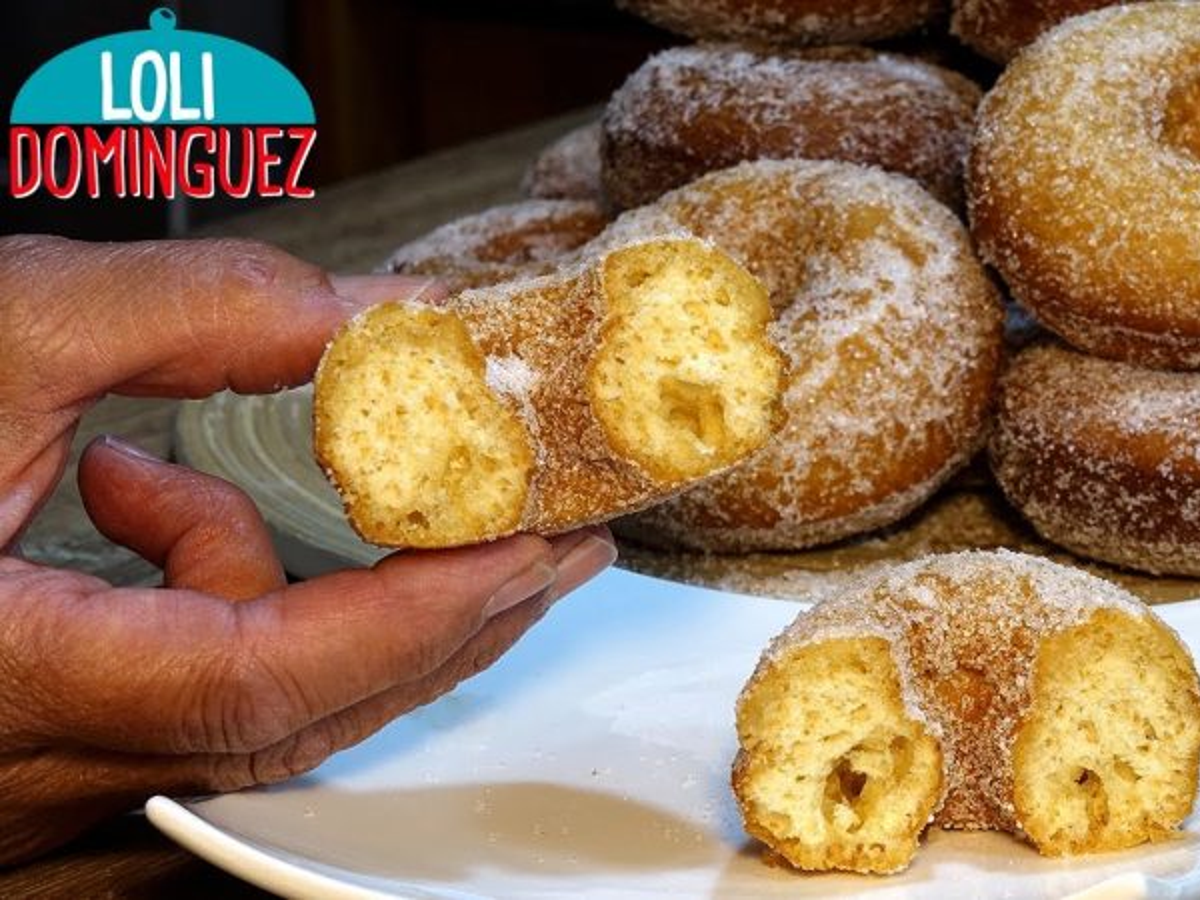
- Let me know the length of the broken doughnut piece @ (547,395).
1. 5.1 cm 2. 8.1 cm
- 2
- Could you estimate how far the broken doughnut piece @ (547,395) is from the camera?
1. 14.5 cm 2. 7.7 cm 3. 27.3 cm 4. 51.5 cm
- 4
